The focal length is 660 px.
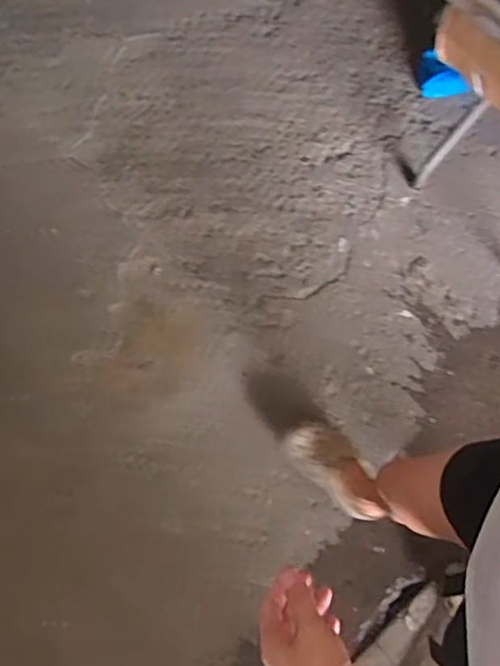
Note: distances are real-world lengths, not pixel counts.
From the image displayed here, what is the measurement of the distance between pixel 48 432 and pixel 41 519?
17.6cm

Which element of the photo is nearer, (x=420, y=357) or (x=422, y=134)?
(x=420, y=357)

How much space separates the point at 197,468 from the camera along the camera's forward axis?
143.7cm

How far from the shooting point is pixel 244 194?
1588 mm

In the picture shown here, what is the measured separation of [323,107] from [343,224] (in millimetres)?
331

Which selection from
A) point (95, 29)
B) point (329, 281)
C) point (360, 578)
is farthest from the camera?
point (95, 29)

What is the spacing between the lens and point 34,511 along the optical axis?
1.405 meters

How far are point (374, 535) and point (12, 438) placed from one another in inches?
31.14

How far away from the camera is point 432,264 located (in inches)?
60.52

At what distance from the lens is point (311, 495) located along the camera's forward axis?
4.619 feet

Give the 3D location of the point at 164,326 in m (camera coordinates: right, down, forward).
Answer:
(-0.189, -0.017, 1.504)

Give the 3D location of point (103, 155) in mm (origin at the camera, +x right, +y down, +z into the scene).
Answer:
(-357, -443, 1631)

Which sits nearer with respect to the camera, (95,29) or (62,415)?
(62,415)

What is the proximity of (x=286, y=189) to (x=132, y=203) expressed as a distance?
0.374 metres

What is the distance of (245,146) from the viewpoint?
1623mm

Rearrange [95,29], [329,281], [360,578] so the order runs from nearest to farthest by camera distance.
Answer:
[360,578] < [329,281] < [95,29]

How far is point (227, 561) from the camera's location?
54.85 inches

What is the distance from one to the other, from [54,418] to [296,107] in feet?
3.147

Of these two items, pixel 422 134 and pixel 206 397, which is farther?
pixel 422 134

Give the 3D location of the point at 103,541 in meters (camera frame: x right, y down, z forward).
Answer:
(-0.298, 0.427, 1.395)

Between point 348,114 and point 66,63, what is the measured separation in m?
0.743

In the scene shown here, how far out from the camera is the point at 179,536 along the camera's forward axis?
1399mm

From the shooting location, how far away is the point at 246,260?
154.5 centimetres
